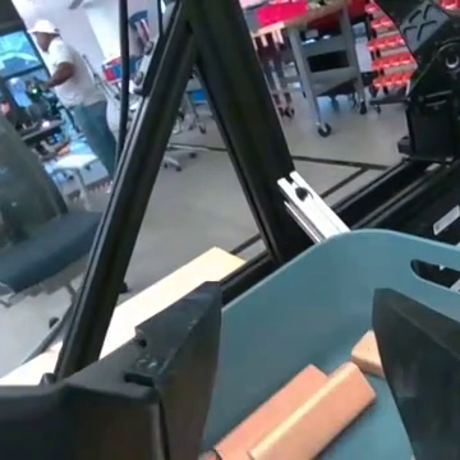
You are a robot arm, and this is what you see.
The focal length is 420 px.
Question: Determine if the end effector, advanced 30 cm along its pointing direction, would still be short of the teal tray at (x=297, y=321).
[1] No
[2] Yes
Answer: 1

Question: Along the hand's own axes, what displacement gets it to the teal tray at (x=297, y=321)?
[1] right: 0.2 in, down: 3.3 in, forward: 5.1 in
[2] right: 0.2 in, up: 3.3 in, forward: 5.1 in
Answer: 1

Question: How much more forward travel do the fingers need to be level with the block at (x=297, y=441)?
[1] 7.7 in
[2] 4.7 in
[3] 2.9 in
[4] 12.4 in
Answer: 3

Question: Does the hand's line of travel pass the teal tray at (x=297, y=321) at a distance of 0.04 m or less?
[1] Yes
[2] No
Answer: 2

